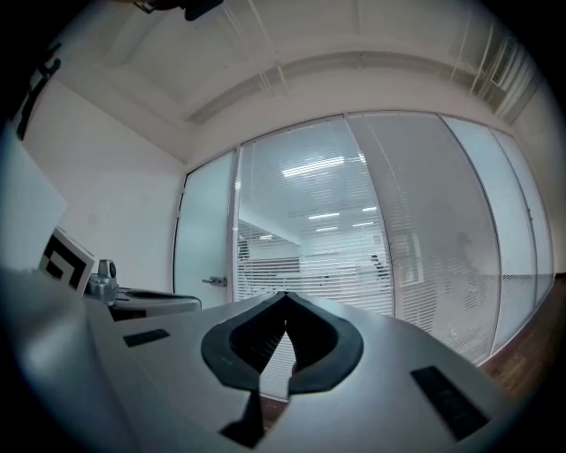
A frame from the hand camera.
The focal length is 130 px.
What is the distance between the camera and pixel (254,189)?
114.1 cm
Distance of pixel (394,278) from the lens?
64.2 cm
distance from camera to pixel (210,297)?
104.4 cm
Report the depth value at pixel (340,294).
73.2 cm
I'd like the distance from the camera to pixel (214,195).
131.7 cm
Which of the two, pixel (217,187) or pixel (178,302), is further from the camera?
Pixel (217,187)
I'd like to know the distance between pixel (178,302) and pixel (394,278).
97.7 cm
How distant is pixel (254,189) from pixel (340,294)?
103.9 cm
